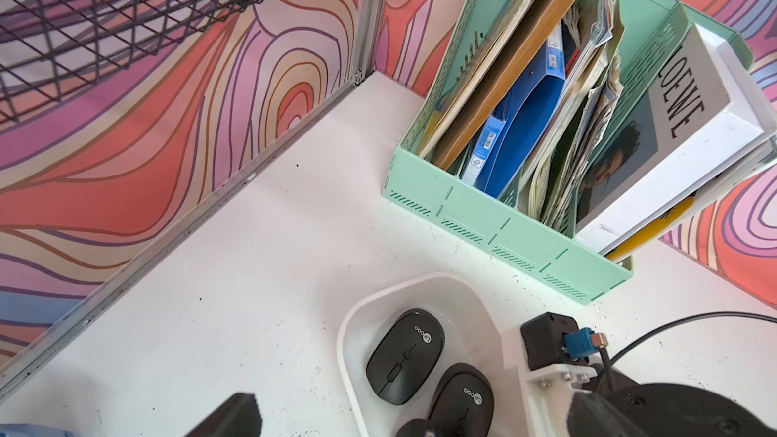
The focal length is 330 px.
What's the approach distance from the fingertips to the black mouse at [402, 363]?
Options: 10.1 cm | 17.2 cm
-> 17.2 cm
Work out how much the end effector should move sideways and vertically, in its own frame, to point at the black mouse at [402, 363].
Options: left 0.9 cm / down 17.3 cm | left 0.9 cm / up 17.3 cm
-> left 0.9 cm / down 17.3 cm
